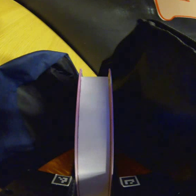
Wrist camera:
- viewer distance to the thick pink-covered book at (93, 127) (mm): 103
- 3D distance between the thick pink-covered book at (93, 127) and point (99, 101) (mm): 31
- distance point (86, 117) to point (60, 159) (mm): 58
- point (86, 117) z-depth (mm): 106
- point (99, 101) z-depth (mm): 113
